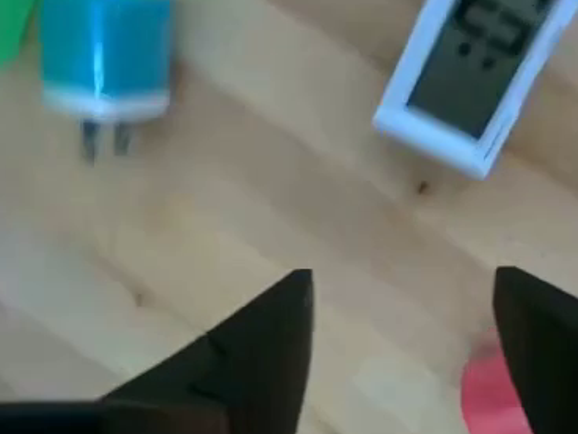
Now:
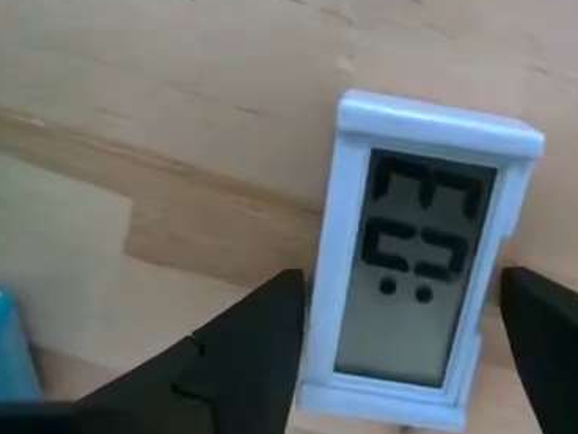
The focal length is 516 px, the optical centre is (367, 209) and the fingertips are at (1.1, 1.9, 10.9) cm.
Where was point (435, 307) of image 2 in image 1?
[493, 75]
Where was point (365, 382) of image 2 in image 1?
[426, 117]
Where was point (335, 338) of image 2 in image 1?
[415, 79]
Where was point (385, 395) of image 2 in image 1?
[438, 130]
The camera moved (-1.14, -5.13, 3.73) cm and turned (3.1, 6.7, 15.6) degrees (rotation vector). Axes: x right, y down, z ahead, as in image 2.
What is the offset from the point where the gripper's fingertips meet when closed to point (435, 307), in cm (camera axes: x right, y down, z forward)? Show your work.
Match in image 1: (493, 75)
Lens distortion: small
With the camera's turn undone = (493, 75) rotated by (-3.1, -6.7, -15.6) degrees = (395, 86)
Shift in y = 86 − 307 = -221 px
Pixels from centre = 86 − 209 = -123 px
Depth = (focal length × move down − pixels from centre × move ahead) ÷ shift = (516 × (-5.13) − (-123) × 3.73) ÷ (-221) = (-2647.08 − (-458.79)) ÷ (-221) = -2188.29 ÷ (-221) = 9.9 cm
Right of the camera = (x − centre x) × depth ÷ focal length = (435 − 367) × 9.9 ÷ 516 = 1.3 cm
Down from the camera = (y − centre y) × depth ÷ focal length = (307 − 209) × 9.9 ÷ 516 = 1.9 cm
From the fingertips = (right, down, depth) − fingertips = (1.3, 1.9, 9.9) − (1.1, 1.9, 10.9) = (0.2, 0.0, -1.0) cm
Would the fingertips close on that exact spot? yes
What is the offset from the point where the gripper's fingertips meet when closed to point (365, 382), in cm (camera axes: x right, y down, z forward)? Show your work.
Match in image 1: (426, 117)
Lens distortion: small
With the camera's turn undone = (426, 117) rotated by (-3.1, -6.7, -15.6) degrees = (343, 141)
Shift in y = 141 − 382 = -241 px
Pixels from centre = 141 − 209 = -68 px
Depth = (focal length × move down − pixels from centre × move ahead) ÷ shift = (516 × (-5.13) − (-68) × 3.73) ÷ (-241) = (-2647.08 − (-253.64)) ÷ (-241) = -2393.44 ÷ (-241) = 9.9 cm
Right of the camera = (x − centre x) × depth ÷ focal length = (365 − 367) × 9.9 ÷ 516 = 0.0 cm
Down from the camera = (y − centre y) × depth ÷ focal length = (382 − 209) × 9.9 ÷ 516 = 3.3 cm
From the fingertips = (right, down, depth) − fingertips = (0.0, 3.3, 9.9) − (1.1, 1.9, 10.9) = (-1.1, 1.4, -1.0) cm
Would the fingertips close on that exact spot? maybe
